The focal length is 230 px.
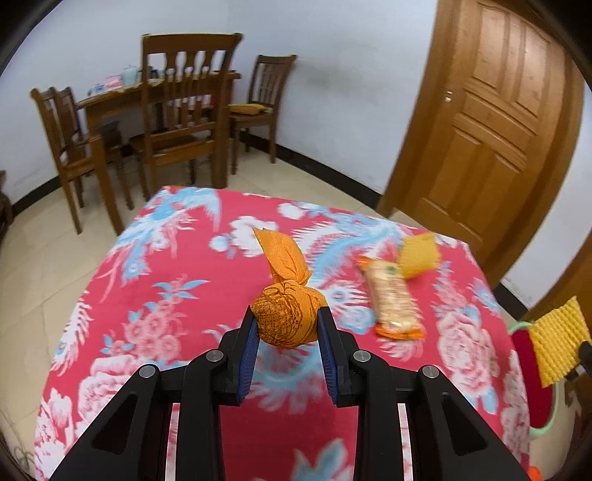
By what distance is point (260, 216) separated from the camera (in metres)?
0.31

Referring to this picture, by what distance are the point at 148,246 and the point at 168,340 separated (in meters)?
0.13

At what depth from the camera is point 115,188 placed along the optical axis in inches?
51.10

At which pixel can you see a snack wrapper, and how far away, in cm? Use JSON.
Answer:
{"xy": [394, 300], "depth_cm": 21.3}

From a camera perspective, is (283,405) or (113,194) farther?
(113,194)

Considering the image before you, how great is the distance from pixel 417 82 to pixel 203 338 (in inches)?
58.20

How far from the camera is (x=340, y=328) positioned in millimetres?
207

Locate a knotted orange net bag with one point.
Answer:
(286, 311)

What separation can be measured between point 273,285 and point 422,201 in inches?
63.58

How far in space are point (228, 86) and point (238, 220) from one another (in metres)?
1.03

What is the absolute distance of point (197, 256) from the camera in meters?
0.24

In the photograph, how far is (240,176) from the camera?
1.57 meters

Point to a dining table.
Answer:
(117, 101)

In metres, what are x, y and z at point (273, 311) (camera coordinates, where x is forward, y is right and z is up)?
(0.106, -0.008, -0.028)

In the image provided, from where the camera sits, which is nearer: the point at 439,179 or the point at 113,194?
the point at 113,194

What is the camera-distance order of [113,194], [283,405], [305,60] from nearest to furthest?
[283,405] → [113,194] → [305,60]

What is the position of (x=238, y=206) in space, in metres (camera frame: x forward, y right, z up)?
(0.321, -0.076, 0.068)

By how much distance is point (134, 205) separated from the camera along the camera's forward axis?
3.869 ft

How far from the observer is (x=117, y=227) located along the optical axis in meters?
0.94

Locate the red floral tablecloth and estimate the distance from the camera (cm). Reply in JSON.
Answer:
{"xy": [177, 296], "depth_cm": 20.1}

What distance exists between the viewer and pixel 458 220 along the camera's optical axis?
4.088 ft
